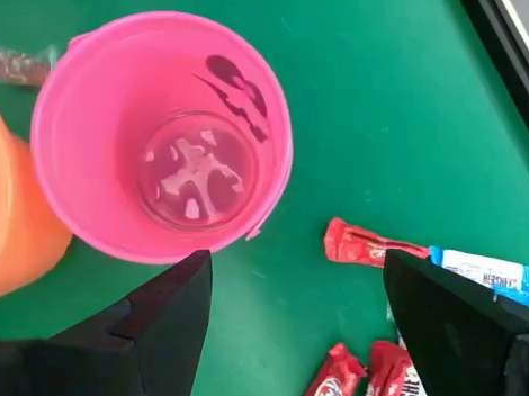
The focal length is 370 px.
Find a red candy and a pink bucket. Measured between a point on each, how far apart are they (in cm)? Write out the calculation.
Red candy: pixel (344, 371), depth ≈ 29.2 cm
Pink bucket: pixel (162, 144), depth ≈ 32.1 cm
Offset in the image plane ≈ 24.3 cm
Depth offset = 32.1 - 29.2 = 2.9 cm
Straight-line distance = √(offset in the image plane² + depth offset²) = √(24.3² + 2.9²) = 24.5 cm
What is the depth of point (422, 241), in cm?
31.8
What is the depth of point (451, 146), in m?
0.328
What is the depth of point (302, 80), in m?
0.332
